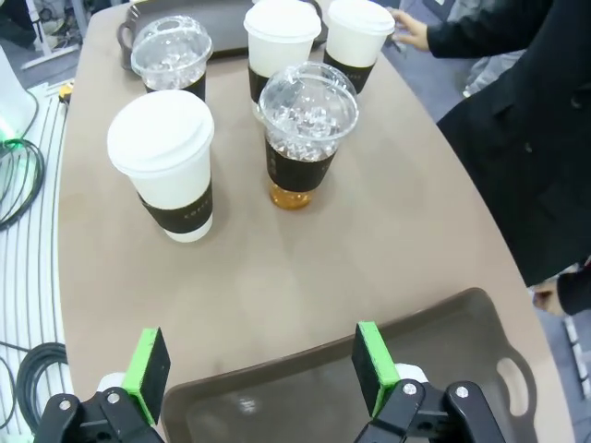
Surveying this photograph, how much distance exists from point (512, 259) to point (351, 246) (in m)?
0.251

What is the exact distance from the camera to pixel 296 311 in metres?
0.354

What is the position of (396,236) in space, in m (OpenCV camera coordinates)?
(0.127, 0.009, 0.411)

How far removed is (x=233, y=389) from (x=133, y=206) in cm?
24.9

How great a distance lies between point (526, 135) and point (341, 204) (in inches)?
12.08

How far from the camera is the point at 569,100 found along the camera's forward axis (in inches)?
12.31

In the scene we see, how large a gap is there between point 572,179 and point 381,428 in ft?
1.557

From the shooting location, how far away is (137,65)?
0.962 ft

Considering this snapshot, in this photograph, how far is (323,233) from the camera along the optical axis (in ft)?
1.312

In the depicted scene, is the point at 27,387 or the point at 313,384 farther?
the point at 27,387

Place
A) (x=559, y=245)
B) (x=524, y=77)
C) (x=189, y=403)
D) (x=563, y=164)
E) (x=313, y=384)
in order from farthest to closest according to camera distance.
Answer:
(x=559, y=245) → (x=524, y=77) → (x=563, y=164) → (x=313, y=384) → (x=189, y=403)

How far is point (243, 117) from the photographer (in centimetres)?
46.9

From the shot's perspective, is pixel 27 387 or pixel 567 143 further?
pixel 27 387

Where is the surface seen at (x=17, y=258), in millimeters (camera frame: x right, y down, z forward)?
(-518, 54, 465)

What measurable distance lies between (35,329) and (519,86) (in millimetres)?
866

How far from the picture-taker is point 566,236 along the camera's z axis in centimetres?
40.3

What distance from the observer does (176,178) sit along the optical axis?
251 mm

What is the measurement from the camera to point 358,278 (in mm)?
379

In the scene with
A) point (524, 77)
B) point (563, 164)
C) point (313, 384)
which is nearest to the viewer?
point (313, 384)

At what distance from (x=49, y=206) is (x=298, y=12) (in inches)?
21.89

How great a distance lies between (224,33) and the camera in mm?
565

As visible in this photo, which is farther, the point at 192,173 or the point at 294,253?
the point at 294,253

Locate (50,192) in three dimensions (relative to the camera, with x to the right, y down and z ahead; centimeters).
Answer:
(-48.6, -7.4, 53.4)
